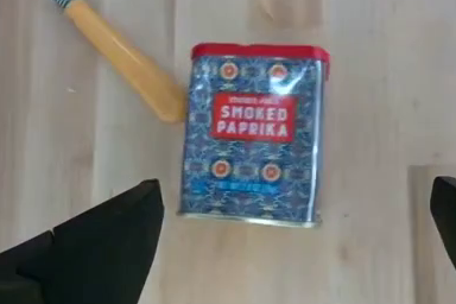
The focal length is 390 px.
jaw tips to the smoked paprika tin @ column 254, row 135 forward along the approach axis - 7cm
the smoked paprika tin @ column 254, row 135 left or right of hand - left
